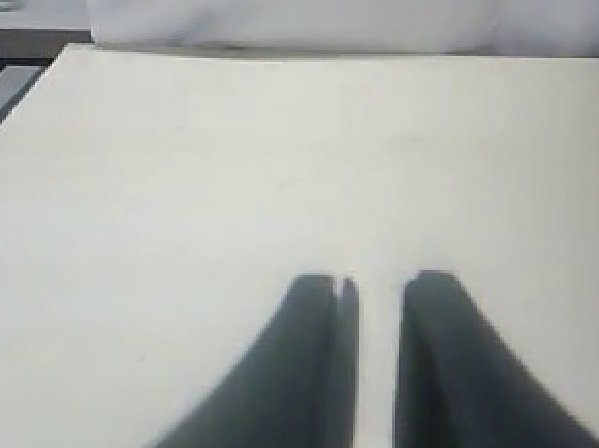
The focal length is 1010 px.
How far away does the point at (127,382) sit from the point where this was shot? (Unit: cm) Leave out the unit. 43.2
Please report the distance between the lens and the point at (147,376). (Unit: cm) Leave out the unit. 43.5
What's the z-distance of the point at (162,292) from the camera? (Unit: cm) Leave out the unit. 48.3
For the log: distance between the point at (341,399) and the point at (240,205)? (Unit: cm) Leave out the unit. 45.6
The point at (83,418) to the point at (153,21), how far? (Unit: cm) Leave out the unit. 35.8
